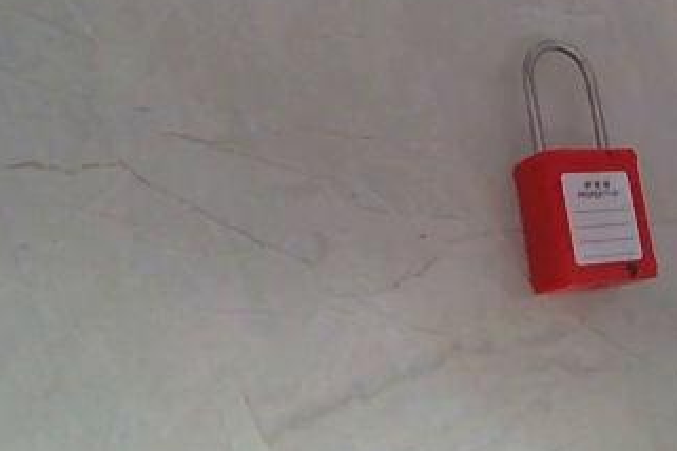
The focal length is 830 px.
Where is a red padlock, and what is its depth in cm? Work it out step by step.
Pixel: (583, 201)
Endpoints: (516, 172), (635, 154)
Apparent size = sqrt((635 - 516)^2 + (172 - 154)^2) = 120 px
Physical size: about 4.1 cm
Distance from the camera = focal length * physical size / apparent size = 830 * 4.1 / 120 = 28.4 cm
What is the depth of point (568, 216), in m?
0.265
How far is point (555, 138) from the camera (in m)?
0.295
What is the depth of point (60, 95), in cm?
22.5
